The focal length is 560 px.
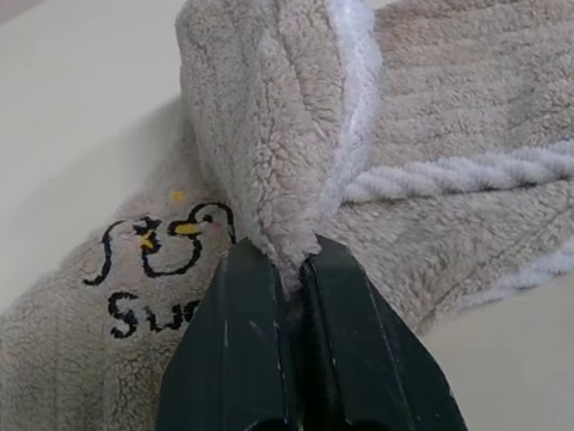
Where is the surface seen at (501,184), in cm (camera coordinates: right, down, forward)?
(5.2, -0.8, 14.0)

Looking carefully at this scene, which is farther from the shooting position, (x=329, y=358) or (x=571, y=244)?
(x=571, y=244)

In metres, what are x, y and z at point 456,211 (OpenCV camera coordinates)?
(0.040, -0.001, 0.137)

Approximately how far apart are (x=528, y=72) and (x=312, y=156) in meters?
0.101

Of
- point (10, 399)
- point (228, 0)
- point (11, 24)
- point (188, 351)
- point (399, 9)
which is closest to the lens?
point (188, 351)

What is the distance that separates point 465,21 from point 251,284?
0.503 ft

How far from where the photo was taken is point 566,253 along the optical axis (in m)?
0.134

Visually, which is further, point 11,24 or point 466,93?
point 11,24

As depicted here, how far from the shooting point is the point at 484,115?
0.517ft

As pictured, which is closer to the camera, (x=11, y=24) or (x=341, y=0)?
(x=341, y=0)

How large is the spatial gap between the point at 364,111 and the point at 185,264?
5.5 cm

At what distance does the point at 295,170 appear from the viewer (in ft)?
0.303

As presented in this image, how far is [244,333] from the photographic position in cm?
6.8

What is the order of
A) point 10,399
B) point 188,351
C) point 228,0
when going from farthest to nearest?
1. point 228,0
2. point 10,399
3. point 188,351

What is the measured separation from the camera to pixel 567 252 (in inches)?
5.26

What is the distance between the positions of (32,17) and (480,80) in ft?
0.944

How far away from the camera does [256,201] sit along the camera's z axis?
8.9 centimetres

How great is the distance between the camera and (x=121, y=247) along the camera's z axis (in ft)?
0.454

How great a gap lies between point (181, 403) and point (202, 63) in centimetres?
10.3

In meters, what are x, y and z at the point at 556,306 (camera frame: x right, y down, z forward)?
(0.059, 0.020, 0.130)

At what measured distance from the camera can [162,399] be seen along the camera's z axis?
62mm

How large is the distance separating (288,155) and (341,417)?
1.82 inches

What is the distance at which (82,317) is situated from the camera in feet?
0.393
